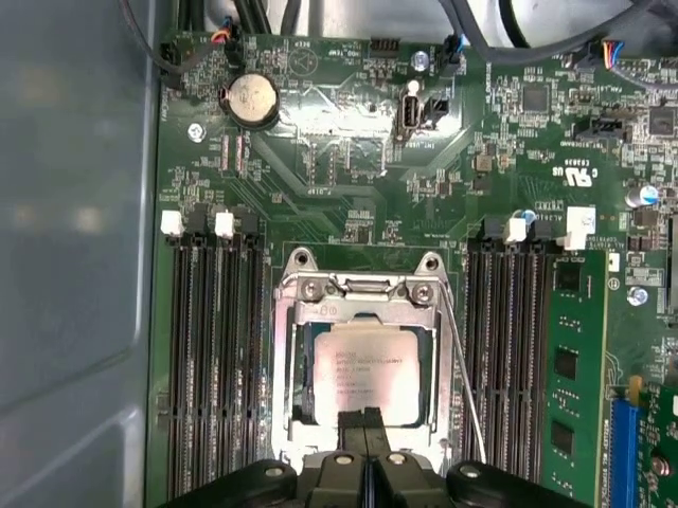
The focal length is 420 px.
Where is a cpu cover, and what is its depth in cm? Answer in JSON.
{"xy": [356, 307], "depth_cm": 17.3}
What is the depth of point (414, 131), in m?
0.18
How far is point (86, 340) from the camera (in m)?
0.13
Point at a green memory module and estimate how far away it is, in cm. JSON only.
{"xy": [576, 370], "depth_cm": 16.0}
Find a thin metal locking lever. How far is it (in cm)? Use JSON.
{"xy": [465, 370], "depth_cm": 17.9}
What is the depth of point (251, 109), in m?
0.17
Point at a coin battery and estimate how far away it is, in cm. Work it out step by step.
Position in the image: (252, 98)
Edges: (233, 77), (272, 125)
Size in pixels = √((272 − 233)² + (125 − 77)²) = 62 px
True size ≈ 2.4 cm
Depth = focal length × true size / size in pixels = 420 × 2.4 / 62 = 16.3 cm
